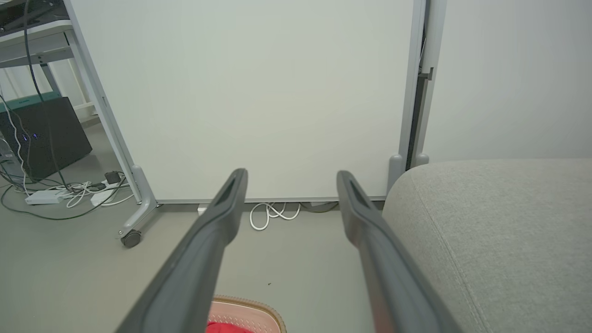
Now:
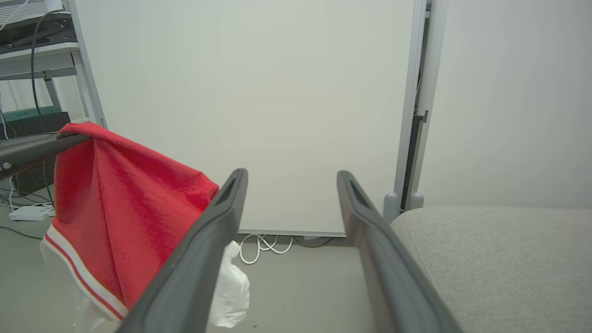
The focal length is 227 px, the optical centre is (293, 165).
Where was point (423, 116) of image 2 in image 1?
[428, 74]
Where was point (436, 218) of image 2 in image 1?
[440, 172]
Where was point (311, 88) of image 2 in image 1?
[312, 50]
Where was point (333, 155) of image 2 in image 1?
[336, 120]
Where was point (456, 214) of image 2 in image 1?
[461, 167]
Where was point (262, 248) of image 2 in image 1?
[271, 215]
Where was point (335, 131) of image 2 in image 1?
[337, 94]
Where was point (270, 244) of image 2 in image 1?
[278, 211]
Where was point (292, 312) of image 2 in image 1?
[303, 271]
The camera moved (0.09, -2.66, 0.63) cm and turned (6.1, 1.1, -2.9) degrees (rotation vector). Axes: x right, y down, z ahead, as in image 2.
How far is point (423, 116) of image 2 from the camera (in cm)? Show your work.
In image 1: (428, 74)
Lens distortion: small
Without the rotation = (428, 74) rotated by (-6.1, -1.1, 2.9) degrees = (421, 108)
Shift in y = 108 − 116 = -8 px, too small to triangulate
Estimated depth ≈ 63.4 cm
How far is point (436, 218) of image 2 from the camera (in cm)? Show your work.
In image 1: (440, 172)
Lens distortion: small
Without the rotation = (440, 172) rotated by (-6.1, -1.1, 2.9) degrees = (434, 203)
Shift in y = 203 − 218 = -15 px
Pixels from centre = 203 − 165 = 38 px
Depth = (focal length × move down − pixels from centre × move ahead) / shift = (227 × (-2.66) − 38 × 0.63) / (-15) = (-603.82 − 23.94) / (-15) = -627.76 / (-15) = 41.9 cm
